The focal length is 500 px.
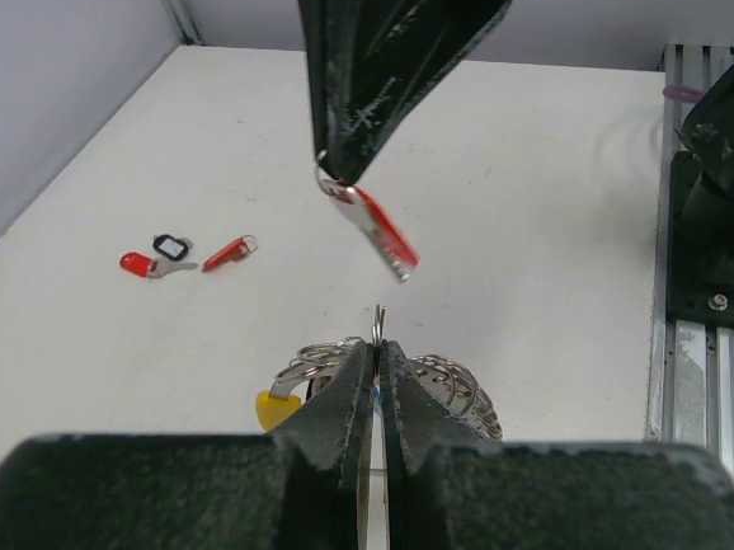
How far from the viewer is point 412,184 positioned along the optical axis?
21.13 inches

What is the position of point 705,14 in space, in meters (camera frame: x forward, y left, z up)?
(0.579, -0.398, 0.306)

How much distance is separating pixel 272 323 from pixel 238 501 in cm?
43.6

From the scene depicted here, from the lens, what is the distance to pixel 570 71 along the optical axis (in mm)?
610

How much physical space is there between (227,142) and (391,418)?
1.988 feet

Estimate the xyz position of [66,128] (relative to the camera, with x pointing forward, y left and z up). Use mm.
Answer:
(680, 403, 196)

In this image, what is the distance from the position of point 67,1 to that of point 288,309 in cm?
52.9

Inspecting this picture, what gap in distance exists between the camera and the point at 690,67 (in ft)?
1.91

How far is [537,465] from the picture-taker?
0.03 m

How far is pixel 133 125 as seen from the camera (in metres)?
0.69

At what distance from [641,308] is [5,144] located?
720 millimetres

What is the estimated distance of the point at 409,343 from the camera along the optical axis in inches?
16.72

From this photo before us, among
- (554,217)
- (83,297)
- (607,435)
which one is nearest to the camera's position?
(607,435)

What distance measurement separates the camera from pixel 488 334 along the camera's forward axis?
1.368ft

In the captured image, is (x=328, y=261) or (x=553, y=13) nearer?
(x=328, y=261)

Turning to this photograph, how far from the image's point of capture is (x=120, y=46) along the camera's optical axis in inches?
29.03

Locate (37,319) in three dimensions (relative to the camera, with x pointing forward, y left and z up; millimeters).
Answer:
(511, 336, -45)

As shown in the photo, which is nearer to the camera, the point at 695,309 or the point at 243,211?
the point at 695,309

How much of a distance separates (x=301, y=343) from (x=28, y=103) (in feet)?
1.61

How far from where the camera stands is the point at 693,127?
0.37 metres

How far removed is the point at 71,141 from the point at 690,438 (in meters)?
0.78

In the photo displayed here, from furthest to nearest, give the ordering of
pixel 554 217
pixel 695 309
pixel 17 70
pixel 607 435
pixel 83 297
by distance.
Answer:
pixel 17 70
pixel 83 297
pixel 554 217
pixel 695 309
pixel 607 435

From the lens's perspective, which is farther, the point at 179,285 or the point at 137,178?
the point at 137,178
